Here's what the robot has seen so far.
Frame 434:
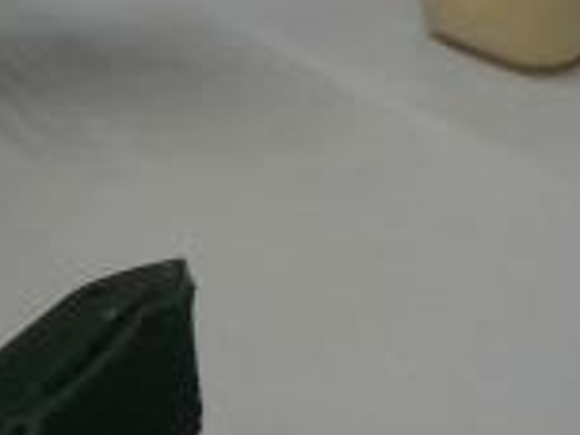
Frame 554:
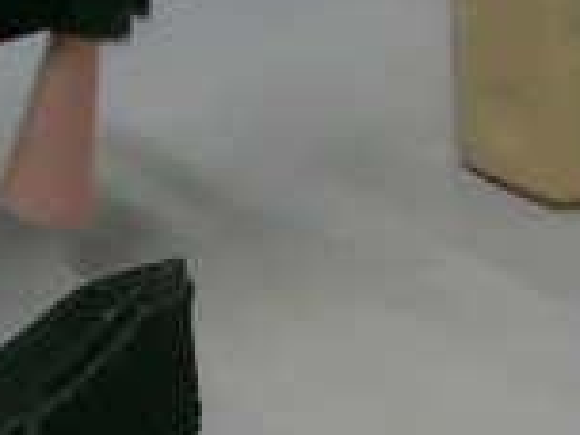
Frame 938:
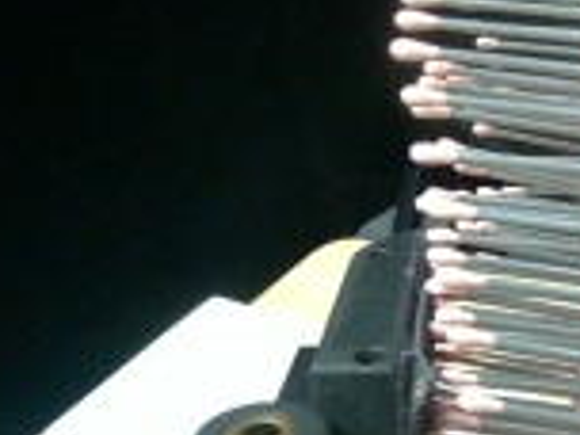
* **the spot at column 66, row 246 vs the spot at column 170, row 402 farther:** the spot at column 66, row 246
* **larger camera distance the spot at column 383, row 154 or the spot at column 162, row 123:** the spot at column 383, row 154
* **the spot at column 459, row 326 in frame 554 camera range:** 309 mm
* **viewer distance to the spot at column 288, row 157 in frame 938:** 1386 mm
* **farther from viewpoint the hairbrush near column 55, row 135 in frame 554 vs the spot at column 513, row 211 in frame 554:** the spot at column 513, row 211 in frame 554
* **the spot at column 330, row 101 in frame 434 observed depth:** 337 mm
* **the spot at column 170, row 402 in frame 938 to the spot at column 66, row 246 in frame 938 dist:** 804 mm
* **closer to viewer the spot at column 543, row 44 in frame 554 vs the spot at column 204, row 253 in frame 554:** the spot at column 543, row 44 in frame 554
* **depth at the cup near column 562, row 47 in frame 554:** 311 mm
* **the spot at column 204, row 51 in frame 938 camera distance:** 1265 mm
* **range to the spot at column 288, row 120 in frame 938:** 1371 mm
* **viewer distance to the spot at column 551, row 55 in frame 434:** 324 mm
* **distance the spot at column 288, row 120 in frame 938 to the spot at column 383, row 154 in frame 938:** 215 mm
